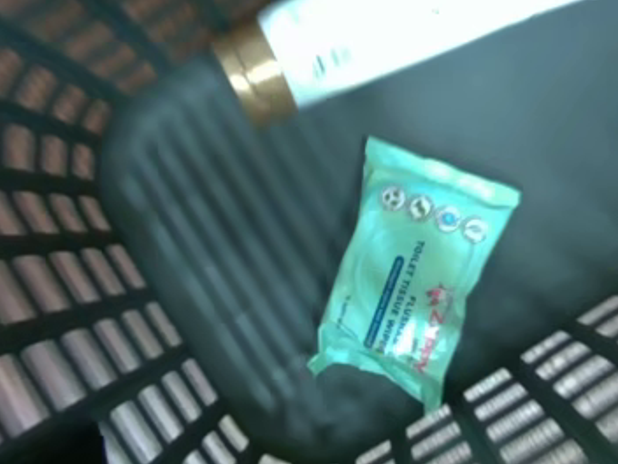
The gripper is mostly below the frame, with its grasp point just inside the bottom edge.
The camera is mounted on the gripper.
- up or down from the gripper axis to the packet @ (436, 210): Down
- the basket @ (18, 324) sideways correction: Left 5.1 inches
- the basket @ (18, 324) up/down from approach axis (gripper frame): Down 1.6 inches
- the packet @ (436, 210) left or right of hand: Right
